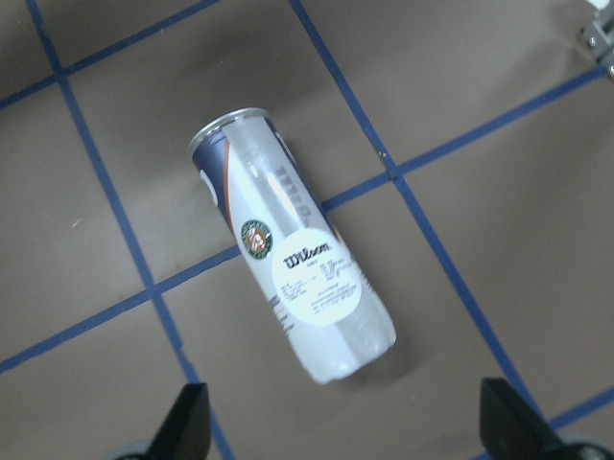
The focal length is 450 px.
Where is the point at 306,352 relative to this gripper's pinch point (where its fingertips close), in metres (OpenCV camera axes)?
(-0.014, 0.037, 0.187)

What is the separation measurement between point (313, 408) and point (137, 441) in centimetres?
17.2

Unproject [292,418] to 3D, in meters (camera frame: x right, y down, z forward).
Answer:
(-0.015, 0.173, 0.411)

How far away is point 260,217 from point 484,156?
0.224 metres

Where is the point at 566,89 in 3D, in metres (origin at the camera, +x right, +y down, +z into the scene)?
(0.247, -0.136, 0.424)

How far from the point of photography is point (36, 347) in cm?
44.5

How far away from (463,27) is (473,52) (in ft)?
0.092

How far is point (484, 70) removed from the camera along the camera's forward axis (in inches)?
17.10

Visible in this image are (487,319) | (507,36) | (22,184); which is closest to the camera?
(487,319)

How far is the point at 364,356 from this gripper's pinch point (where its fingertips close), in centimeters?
18.5

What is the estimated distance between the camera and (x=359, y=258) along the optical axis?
1.389ft

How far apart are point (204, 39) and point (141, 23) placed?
0.247 feet

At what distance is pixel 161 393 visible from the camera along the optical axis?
0.427 metres

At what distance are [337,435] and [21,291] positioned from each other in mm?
347

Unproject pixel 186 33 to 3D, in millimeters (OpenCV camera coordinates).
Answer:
(-129, -212, 474)

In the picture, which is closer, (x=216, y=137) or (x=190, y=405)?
(x=190, y=405)

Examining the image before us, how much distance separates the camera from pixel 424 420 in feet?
1.310

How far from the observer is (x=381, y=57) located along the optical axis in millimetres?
447

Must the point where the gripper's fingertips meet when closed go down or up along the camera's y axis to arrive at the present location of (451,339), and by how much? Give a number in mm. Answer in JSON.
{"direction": "down", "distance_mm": 41}

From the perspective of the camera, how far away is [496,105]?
16.89 inches

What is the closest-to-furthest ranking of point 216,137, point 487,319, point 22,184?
point 216,137 → point 487,319 → point 22,184

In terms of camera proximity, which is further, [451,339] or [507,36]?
[507,36]

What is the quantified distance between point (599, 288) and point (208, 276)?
361 mm

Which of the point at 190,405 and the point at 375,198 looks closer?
the point at 190,405

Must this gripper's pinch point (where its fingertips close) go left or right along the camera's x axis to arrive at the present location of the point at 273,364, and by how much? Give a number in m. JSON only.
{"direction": "left", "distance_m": 0.044}

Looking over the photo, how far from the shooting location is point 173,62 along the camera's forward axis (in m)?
0.471

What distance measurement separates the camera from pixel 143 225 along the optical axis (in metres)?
0.450
